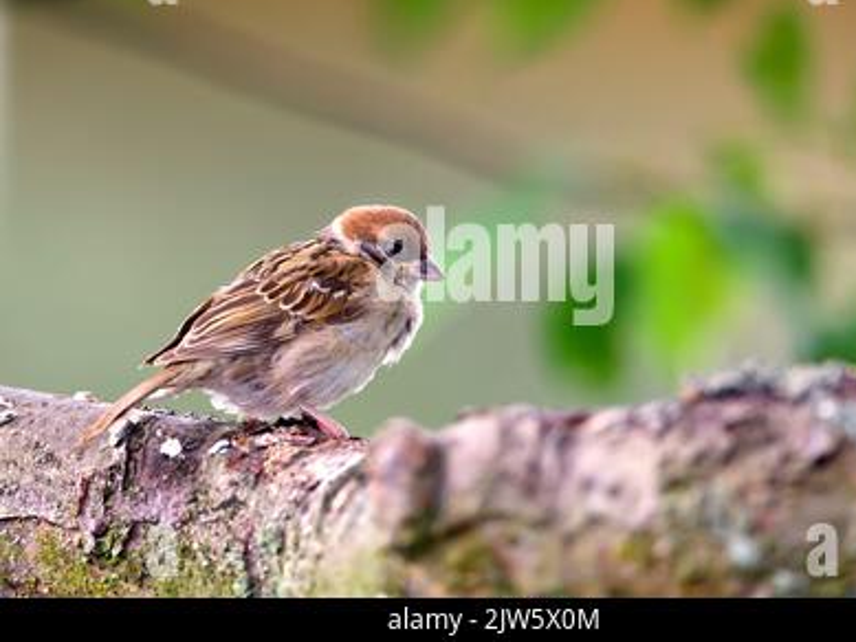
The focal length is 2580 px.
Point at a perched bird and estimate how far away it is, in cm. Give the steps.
Location: (302, 324)
Edge pixels: (82, 438), (425, 253)
Apparent size = sqrt((425 - 82)**2 + (438 - 253)**2) = 390 px
Physical size ~ 11.3 cm
Depth = focal length * physical size / apparent size = 2580 * 11.3 / 390 = 74.8 cm
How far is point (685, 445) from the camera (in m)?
0.543
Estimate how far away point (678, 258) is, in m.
0.813
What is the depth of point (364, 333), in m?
0.751
